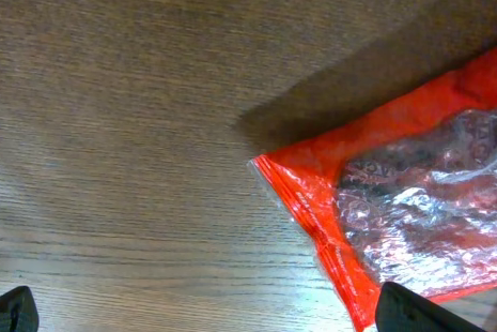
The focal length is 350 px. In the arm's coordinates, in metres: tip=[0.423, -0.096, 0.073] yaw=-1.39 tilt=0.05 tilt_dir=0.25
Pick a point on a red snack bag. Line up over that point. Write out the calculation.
Red snack bag: pixel (414, 191)
Going straight down, the gripper lands at: (208, 183)
Offset right in the image ≈ 0.082 m
Offset up in the image ≈ 0.011 m, ignoring height (the point only appears below the landing spot because of the viewpoint)
Image right, in the arm's axes = (cos(yaw), sin(yaw)) = (cos(-1.39), sin(-1.39)) = (0.180, -0.984)
Image up, in the arm's axes = (-sin(yaw), cos(yaw)) = (0.984, 0.180)
Move = offset right · image right + offset up · image up = 0.082 · (0.180, -0.984) + 0.011 · (0.984, 0.180) = (0.026, -0.079) m
Target = tip + move = (0.423, -0.096) + (0.026, -0.079) = (0.449, -0.175) m
Distance to move = √(0.026² + (-0.079)²) = 0.083 m
Lined up before moving (within 0.02 m)? 0.083 ≥ 0.02, so no
